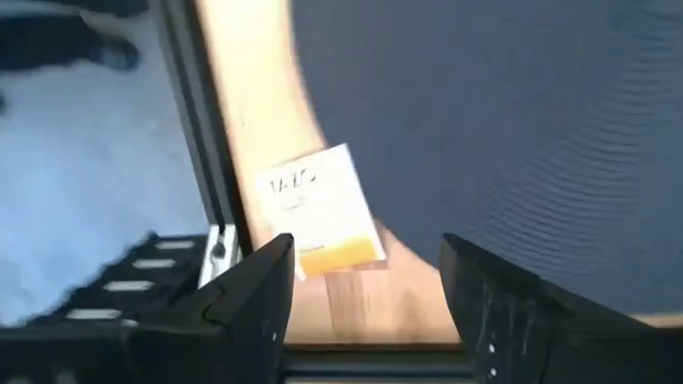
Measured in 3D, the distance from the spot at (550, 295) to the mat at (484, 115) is 15.3 centimeters.
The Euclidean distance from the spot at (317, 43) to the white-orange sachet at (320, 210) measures 10.4 centimeters.
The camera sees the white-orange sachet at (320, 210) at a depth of 24.1 centimeters.
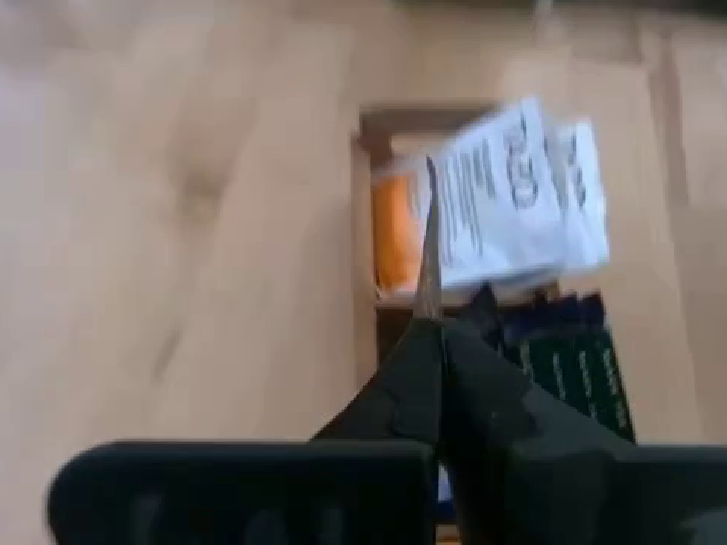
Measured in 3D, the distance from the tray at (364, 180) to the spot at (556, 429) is 16.9 centimeters.
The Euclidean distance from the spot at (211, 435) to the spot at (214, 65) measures 22.4 centimeters.
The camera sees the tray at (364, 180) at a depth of 21.8 centimeters.
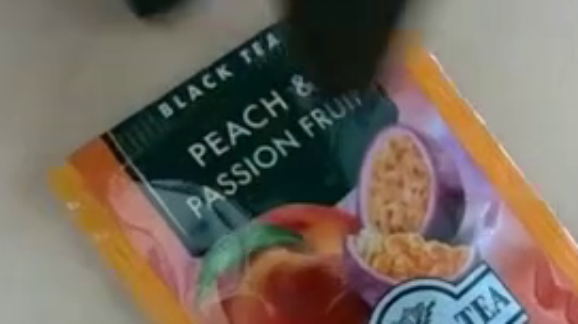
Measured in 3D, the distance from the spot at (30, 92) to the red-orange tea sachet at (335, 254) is 5.4 centimeters.
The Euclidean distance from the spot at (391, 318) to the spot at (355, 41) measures 4.2 centimeters.
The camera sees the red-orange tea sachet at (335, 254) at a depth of 10.5 centimeters.
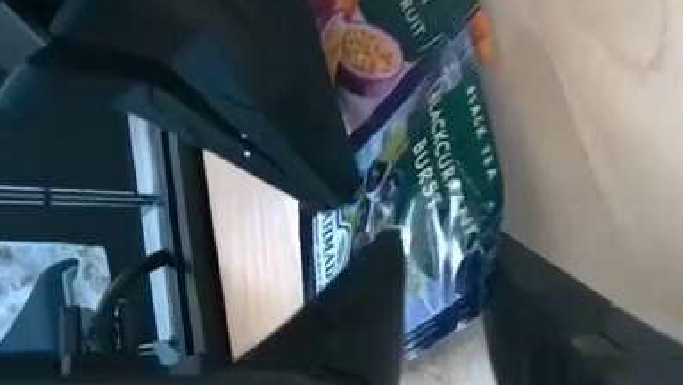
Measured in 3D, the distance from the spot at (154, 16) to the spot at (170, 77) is 1.8 centimeters.
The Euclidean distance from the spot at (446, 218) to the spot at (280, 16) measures 5.9 centimeters.
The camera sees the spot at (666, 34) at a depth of 9.4 centimeters.
